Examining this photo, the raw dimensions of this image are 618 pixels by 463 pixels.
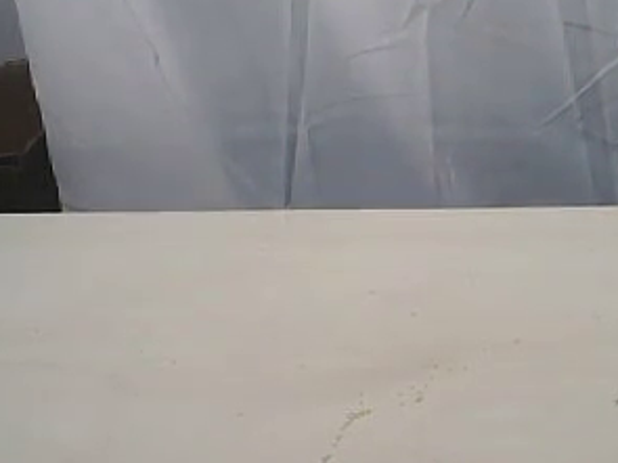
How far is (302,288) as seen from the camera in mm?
636

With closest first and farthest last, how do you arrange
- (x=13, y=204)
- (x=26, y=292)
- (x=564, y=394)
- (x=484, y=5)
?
(x=564, y=394) < (x=26, y=292) < (x=484, y=5) < (x=13, y=204)

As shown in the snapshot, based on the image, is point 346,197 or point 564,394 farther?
point 346,197

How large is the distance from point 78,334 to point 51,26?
0.34 meters

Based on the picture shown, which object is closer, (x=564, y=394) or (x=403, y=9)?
(x=564, y=394)

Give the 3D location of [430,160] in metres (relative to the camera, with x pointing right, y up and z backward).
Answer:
(0.100, 0.059, -0.845)

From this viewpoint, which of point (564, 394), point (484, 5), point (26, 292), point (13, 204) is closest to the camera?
point (564, 394)

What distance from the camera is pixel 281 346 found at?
575mm

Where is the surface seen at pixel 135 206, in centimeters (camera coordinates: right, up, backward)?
(-14.9, 2.1, -90.6)

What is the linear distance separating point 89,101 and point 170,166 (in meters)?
0.08

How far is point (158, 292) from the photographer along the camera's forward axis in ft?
2.13

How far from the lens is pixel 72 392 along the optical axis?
0.55m

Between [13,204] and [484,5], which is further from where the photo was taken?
[13,204]

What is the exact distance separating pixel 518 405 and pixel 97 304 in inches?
10.84

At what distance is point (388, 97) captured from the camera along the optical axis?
2.727 ft

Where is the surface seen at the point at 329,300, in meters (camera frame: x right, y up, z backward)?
(0.013, -0.041, -0.616)

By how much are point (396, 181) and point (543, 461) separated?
42.7cm

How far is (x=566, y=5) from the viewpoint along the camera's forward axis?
0.78 metres

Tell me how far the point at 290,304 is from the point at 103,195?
13.47 inches

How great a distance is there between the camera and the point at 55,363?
58.2 centimetres

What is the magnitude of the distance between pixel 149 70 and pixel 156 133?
0.174 ft

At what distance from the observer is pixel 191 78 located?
851mm

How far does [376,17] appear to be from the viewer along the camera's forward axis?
80.7 cm
